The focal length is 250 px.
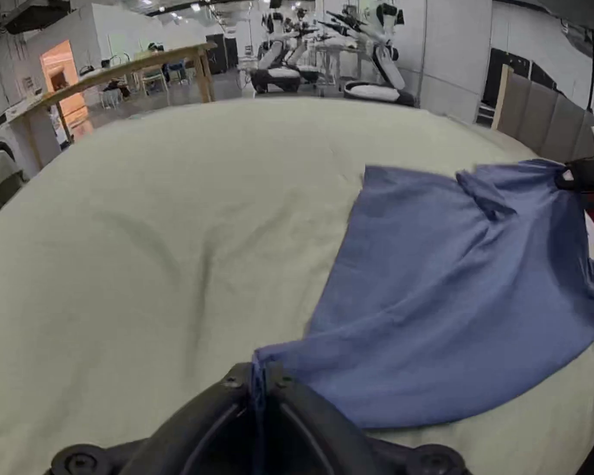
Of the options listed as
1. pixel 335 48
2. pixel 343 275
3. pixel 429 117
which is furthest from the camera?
pixel 335 48

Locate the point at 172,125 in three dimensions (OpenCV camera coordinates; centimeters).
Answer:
(-34.5, -33.4, 60.7)

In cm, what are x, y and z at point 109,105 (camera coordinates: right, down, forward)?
(-433.3, -338.5, 422.8)

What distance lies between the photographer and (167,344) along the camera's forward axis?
0.520ft

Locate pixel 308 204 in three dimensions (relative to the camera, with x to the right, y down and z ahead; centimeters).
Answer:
(1.5, -4.0, 29.8)

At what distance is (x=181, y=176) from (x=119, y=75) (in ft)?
5.093

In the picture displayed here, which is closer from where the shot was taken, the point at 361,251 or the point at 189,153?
the point at 361,251

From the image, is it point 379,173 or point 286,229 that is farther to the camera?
point 379,173

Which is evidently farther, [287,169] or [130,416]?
[287,169]

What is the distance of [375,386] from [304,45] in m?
5.124

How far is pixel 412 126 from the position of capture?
2.162 ft

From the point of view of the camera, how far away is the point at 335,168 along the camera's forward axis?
37.9 centimetres

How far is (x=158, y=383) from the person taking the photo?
0.445 feet

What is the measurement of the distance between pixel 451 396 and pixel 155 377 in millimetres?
208

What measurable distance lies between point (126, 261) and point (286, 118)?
0.542 metres

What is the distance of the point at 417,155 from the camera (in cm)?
46.1

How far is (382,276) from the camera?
21.5cm

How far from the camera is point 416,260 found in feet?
0.754

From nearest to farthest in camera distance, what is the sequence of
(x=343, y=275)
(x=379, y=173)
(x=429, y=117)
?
(x=343, y=275)
(x=379, y=173)
(x=429, y=117)

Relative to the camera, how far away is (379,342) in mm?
150

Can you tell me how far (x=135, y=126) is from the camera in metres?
0.660

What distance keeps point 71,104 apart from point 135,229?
7659 millimetres

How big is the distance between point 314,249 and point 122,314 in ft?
0.630
